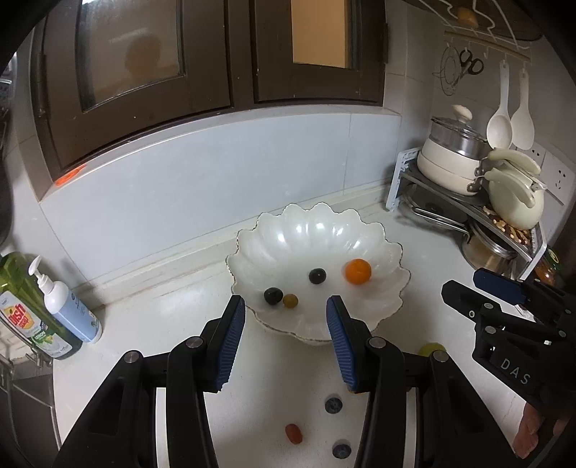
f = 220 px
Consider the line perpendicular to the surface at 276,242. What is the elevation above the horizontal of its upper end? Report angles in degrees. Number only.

44

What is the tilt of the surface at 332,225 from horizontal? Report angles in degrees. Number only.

46

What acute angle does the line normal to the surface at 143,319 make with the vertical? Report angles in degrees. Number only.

0

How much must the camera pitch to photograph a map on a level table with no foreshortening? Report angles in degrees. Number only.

50

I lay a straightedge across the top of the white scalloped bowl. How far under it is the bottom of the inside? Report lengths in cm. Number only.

5.9

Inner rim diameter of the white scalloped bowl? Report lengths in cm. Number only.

26.3

